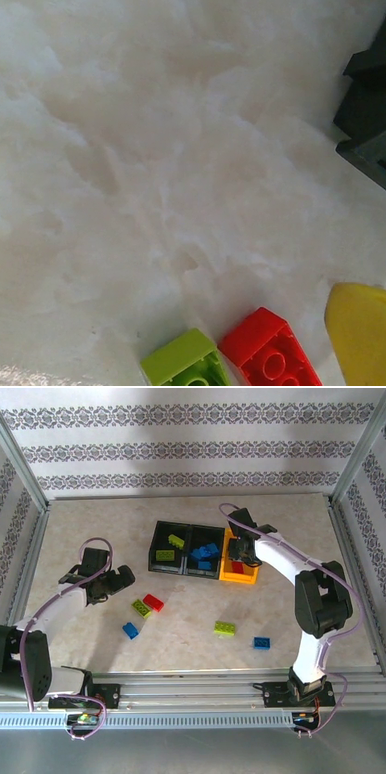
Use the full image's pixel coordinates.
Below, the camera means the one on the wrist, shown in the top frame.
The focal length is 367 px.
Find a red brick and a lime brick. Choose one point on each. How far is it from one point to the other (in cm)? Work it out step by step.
Red brick: pixel (268, 358), depth ~ 17.3 cm
Lime brick: pixel (185, 363), depth ~ 15.5 cm
Difference across the image ~ 4.3 cm
Depth difference = 17.3 - 15.5 = 1.8 cm
Straight-line distance = sqrt(difference across the image**2 + depth difference**2) = sqrt(4.3**2 + 1.8**2) = 4.7 cm
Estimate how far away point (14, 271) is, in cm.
15.2
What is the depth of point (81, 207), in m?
0.16
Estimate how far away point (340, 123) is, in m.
0.20
